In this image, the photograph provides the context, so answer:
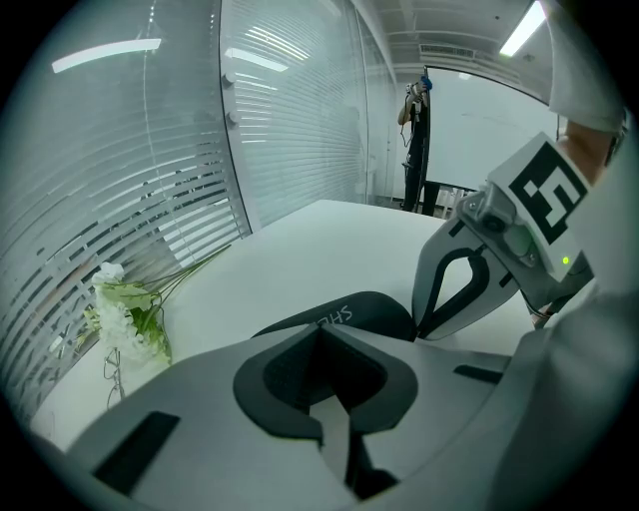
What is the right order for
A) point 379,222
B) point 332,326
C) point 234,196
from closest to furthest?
point 332,326
point 234,196
point 379,222

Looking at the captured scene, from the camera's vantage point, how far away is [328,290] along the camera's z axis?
0.201m

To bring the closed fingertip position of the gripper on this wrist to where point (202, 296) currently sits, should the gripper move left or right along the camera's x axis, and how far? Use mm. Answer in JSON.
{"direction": "left", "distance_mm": 191}

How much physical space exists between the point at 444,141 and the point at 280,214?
1326 millimetres

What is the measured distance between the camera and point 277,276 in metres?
0.230

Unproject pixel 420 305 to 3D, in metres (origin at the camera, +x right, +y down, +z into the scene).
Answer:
(0.091, 0.048, 0.119)

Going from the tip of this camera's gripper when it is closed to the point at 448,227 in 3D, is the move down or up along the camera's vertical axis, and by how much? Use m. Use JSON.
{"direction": "up", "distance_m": 0.077}

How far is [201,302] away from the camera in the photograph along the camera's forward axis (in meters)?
0.184

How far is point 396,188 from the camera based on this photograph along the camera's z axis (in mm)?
2396

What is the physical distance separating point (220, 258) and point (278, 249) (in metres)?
0.127

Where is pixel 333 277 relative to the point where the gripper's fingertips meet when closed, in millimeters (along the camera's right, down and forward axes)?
(12, -17, 111)

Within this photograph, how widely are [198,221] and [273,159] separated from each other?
25.6 centimetres

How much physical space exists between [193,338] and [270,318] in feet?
0.335

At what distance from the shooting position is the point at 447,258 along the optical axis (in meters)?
0.110

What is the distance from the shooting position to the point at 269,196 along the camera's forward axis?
397 millimetres

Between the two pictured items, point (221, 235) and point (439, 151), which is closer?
point (221, 235)

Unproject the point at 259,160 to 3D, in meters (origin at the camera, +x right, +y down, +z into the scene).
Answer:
(-0.158, -0.241, 0.336)

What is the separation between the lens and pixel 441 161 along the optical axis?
87.3cm

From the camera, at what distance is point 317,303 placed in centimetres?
18.4

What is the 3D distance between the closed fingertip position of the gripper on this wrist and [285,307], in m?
0.090

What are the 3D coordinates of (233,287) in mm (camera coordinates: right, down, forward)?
(-136, 53, 212)

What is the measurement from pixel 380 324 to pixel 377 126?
5.420 feet

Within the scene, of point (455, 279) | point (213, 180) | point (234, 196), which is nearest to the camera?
point (455, 279)

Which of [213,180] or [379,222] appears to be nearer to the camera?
[213,180]

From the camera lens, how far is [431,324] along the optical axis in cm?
11.0

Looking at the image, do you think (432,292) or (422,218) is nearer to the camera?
(432,292)

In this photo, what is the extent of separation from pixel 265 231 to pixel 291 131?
328 millimetres
